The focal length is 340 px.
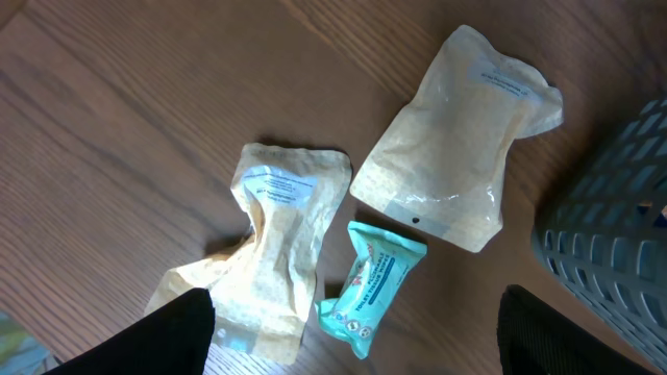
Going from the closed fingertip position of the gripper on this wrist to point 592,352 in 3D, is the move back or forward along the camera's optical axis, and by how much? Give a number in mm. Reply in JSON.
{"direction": "back", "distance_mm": 33}

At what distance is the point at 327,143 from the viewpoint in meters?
0.370

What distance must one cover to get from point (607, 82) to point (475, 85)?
0.173m

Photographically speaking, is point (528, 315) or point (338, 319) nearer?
point (528, 315)

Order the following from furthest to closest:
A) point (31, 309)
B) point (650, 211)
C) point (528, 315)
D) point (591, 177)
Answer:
1. point (31, 309)
2. point (591, 177)
3. point (650, 211)
4. point (528, 315)

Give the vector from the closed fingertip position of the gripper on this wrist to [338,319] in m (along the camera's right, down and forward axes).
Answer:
(0.003, 0.094, 0.234)

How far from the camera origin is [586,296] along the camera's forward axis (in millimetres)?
288

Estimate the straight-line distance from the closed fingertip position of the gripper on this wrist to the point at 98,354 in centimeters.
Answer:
5.5

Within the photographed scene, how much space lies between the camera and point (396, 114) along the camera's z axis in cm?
37.1

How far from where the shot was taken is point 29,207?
0.365 m

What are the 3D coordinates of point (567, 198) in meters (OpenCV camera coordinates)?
(0.228, 0.010, 0.330)

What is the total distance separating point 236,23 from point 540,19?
13.37 inches

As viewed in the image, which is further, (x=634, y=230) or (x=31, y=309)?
(x=31, y=309)

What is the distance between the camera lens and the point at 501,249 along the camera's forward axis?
369 millimetres

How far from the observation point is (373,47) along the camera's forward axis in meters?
0.372

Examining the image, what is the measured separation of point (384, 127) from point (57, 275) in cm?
39.0

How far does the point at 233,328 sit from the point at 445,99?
318 mm

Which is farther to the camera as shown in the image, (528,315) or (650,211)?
(650,211)

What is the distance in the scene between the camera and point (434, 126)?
0.344m

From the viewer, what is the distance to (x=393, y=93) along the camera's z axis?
14.63 inches

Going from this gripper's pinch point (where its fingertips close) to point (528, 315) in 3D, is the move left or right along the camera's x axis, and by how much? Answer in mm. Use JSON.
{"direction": "right", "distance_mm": 47}

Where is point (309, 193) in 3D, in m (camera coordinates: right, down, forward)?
(-0.026, 0.005, 0.331)

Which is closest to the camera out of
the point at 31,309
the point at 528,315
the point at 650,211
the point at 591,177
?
the point at 528,315

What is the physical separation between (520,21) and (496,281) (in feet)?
0.955

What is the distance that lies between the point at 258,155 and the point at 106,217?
0.631ft

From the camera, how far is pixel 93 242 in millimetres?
365

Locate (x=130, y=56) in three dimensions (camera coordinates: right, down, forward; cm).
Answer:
(-22.6, -14.5, 36.9)
